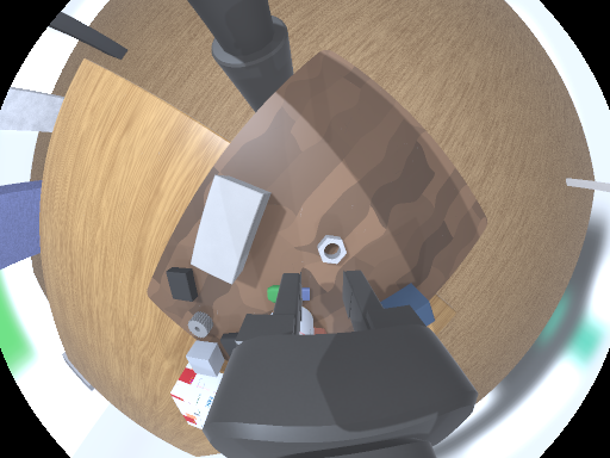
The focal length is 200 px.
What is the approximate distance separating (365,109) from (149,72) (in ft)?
5.823

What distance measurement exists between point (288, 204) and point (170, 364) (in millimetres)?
378

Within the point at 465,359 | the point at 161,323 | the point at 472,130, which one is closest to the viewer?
the point at 161,323

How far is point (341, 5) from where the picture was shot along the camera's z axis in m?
0.784

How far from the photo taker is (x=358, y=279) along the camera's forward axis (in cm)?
12.8

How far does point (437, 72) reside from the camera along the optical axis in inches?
34.65

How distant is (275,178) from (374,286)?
0.165 m

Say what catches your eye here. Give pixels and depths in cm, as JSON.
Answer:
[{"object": "gear", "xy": [200, 325], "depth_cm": 21.7}, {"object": "block", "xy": [182, 284], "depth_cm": 20.9}, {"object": "box", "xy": [228, 227], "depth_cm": 17.2}, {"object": "nut", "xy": [335, 255], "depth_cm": 21.0}]

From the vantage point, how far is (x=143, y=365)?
28.2 centimetres

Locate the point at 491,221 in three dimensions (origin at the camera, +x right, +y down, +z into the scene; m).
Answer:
(1.413, -0.059, 1.085)

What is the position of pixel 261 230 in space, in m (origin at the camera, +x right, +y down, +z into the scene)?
(-0.046, 0.002, 0.212)

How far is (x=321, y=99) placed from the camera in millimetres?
183

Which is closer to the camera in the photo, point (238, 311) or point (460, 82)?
point (238, 311)

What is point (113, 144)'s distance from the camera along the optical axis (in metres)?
0.189

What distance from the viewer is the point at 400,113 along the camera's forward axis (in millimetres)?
183

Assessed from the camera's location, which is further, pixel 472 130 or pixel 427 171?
pixel 472 130

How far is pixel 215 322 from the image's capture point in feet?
0.787

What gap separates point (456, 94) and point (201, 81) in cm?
169.7
